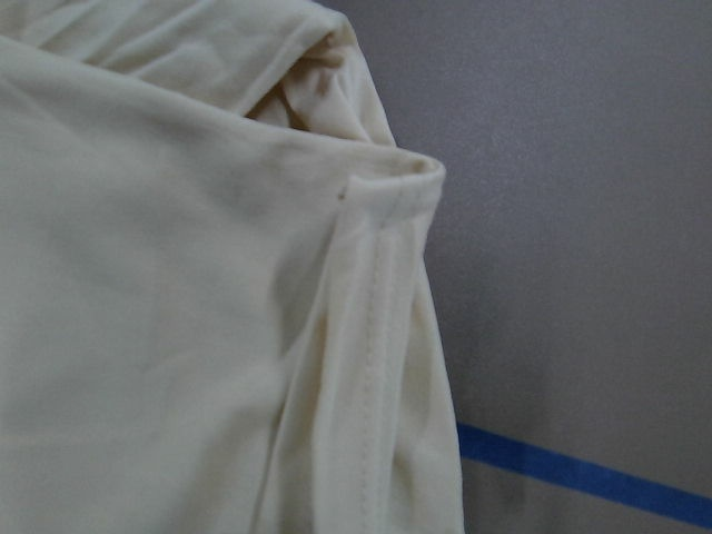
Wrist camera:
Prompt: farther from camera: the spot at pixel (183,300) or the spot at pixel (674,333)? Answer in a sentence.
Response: The farther one is the spot at pixel (674,333).

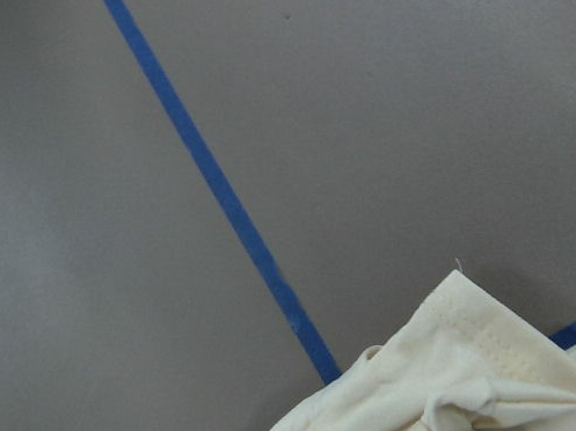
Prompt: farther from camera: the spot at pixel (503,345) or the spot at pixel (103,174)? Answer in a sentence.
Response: The farther one is the spot at pixel (103,174).

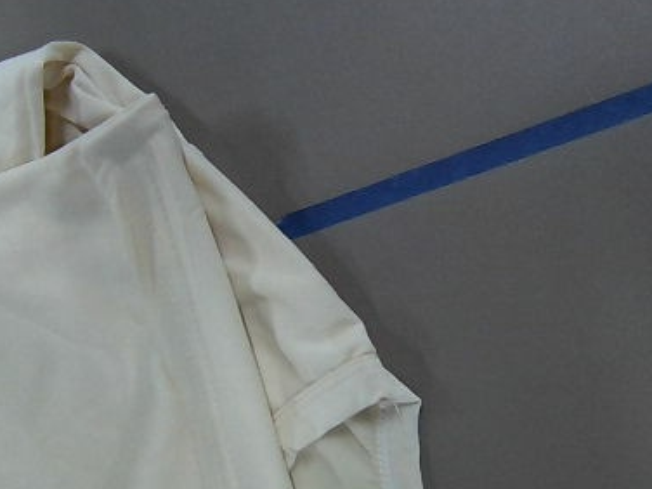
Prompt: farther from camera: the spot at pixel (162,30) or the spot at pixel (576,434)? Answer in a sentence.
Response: The farther one is the spot at pixel (162,30).

